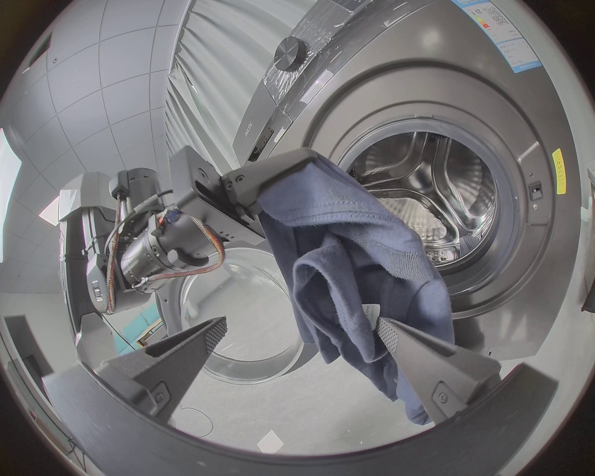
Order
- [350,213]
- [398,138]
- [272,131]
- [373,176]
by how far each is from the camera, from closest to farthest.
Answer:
[350,213] → [272,131] → [398,138] → [373,176]

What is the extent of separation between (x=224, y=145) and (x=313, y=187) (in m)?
1.421

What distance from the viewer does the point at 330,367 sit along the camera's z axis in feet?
1.720

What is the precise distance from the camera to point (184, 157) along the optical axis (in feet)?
0.262

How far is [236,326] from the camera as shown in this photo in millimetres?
331

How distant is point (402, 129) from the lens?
6.15 inches

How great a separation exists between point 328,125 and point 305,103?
5.1 centimetres

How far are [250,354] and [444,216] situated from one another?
2.212 feet

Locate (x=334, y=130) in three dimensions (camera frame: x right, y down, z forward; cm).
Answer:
(5.7, -16.7, 22.0)

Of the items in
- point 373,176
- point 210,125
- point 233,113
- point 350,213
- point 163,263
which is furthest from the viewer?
point 210,125

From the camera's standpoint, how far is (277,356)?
350mm

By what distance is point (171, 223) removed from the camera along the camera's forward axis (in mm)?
101

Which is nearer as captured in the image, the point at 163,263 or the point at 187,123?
the point at 163,263

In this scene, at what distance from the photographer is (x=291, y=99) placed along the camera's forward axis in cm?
21.2

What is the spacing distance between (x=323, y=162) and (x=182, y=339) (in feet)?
0.475

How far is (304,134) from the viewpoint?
24.4cm

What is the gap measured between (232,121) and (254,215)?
4.202 feet

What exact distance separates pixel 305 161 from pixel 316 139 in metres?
0.173

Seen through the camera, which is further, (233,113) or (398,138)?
(233,113)

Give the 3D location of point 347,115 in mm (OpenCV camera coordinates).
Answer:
(71, -176, 194)

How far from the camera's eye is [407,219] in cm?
48.0

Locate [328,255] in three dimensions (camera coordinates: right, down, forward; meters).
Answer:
(0.018, 0.010, 0.094)

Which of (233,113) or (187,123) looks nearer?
(233,113)
